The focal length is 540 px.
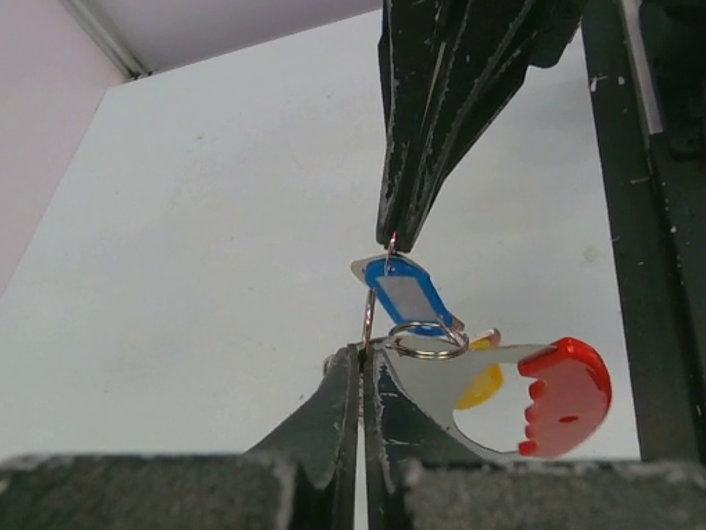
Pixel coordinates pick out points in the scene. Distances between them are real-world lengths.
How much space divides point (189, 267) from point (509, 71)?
46.8cm

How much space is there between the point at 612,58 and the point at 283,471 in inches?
23.67

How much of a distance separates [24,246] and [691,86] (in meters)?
0.773

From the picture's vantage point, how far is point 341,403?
0.100m

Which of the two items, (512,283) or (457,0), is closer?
(457,0)

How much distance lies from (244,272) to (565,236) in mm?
305

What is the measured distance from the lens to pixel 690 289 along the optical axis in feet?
1.226

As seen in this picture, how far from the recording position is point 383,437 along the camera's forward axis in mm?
84

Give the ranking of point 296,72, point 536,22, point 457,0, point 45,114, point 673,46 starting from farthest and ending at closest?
1. point 45,114
2. point 296,72
3. point 673,46
4. point 536,22
5. point 457,0

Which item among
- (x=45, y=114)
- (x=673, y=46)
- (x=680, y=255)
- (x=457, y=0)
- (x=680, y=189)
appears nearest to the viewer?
(x=457, y=0)

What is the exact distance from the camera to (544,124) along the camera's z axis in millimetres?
514

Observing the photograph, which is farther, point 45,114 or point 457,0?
point 45,114

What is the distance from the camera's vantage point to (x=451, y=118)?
0.486 ft

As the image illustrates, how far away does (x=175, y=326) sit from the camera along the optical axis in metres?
0.545

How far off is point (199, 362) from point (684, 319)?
1.329ft

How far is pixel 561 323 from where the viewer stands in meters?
0.400

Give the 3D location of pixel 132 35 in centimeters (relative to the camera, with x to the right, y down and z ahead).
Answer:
(-36.5, -37.9, 92.0)

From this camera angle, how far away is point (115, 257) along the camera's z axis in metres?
0.644

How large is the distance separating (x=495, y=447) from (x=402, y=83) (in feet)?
0.955

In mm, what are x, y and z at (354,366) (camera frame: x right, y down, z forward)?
(0, 24, 124)

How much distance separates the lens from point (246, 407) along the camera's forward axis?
46.1 centimetres

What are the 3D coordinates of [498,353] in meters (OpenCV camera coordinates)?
(0.053, 0.032, 0.195)
